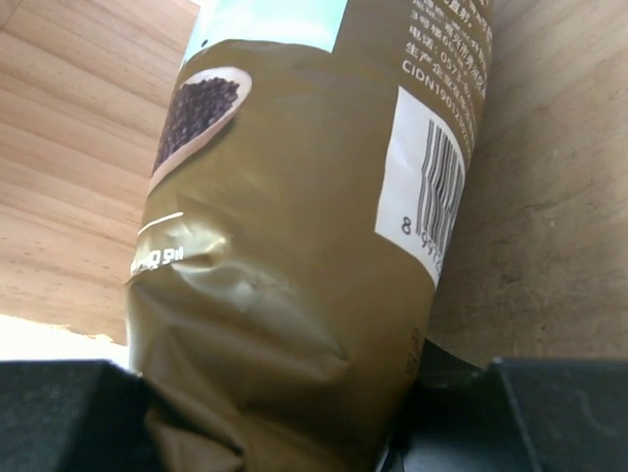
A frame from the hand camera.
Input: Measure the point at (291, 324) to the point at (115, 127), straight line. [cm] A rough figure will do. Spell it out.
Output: Eighteen centimetres.
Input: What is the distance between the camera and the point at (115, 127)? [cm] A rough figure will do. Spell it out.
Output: Twenty centimetres.
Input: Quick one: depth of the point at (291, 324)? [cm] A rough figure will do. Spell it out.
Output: Six centimetres.
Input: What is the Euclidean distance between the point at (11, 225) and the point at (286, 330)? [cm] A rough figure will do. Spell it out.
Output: Sixteen centimetres.
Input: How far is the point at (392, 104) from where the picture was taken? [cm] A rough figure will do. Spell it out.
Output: Nine centimetres.
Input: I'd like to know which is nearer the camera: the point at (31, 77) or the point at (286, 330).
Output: The point at (286, 330).
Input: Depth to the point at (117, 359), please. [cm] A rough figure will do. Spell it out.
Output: Eighteen centimetres.
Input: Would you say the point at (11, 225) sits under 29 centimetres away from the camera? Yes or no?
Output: Yes.
